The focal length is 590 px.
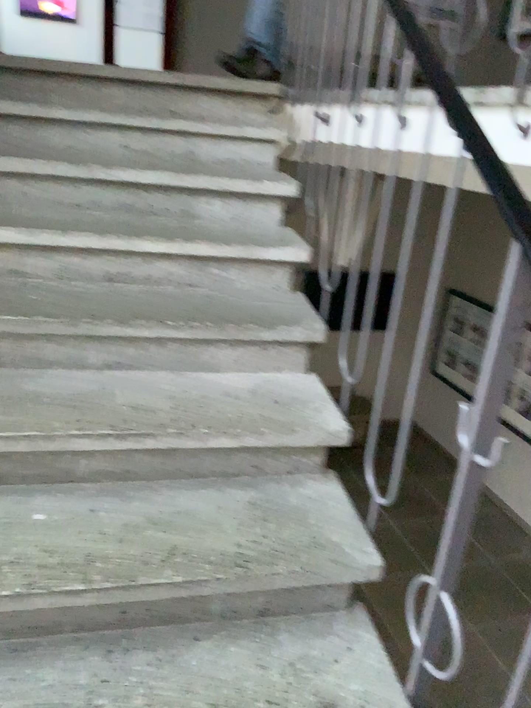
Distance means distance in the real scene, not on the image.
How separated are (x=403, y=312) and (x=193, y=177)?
1.09 metres

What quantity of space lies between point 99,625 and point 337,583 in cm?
50

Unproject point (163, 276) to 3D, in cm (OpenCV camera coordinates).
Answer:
(-32, -22, 184)

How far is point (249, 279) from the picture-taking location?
1.91 m

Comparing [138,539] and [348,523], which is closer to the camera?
[138,539]

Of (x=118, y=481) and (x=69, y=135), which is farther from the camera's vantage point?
(x=69, y=135)

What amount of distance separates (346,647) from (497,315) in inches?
32.2

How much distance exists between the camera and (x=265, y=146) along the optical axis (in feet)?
7.68

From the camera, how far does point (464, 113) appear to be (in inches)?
70.1

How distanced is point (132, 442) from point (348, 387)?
554 millimetres

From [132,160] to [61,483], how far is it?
1319 millimetres

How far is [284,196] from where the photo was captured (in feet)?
7.20

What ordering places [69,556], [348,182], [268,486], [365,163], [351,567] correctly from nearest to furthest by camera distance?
[69,556]
[351,567]
[268,486]
[365,163]
[348,182]

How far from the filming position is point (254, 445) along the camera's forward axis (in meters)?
1.42

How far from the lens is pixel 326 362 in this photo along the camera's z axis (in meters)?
1.70

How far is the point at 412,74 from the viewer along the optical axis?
2.20 metres

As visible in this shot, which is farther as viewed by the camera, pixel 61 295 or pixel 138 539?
pixel 61 295

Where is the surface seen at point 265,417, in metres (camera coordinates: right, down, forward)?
(0.00, 0.18, 1.48)

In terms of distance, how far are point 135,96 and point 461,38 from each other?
132cm

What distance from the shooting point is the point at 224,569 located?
3.95 feet

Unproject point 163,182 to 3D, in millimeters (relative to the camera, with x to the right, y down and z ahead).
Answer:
(-348, -563, 2027)

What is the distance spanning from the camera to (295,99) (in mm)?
2254

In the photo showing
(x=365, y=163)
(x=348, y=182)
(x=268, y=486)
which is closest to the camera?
(x=268, y=486)
